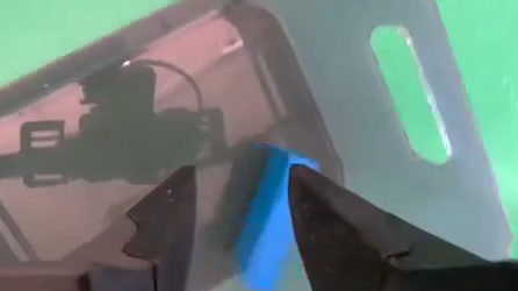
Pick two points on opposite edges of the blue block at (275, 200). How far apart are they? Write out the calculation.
Physical span ≈ 6.5 cm
Endpoints: (248, 286), (291, 151)
Apparent span = √((291 - 248)² + (286 - 151)²) = 142 px
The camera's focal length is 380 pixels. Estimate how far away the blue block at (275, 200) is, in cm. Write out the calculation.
Distance from the camera = focal length × physical span / apparent span = 380 × 6.5 / 142 = 17.4 cm
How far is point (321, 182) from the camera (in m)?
0.090
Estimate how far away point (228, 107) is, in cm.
19.1
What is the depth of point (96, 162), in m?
0.178
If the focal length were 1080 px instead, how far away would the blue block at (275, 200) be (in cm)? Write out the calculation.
Distance from the camera = focal length × physical span / apparent span = 1080 × 6.5 / 142 = 49.4 cm
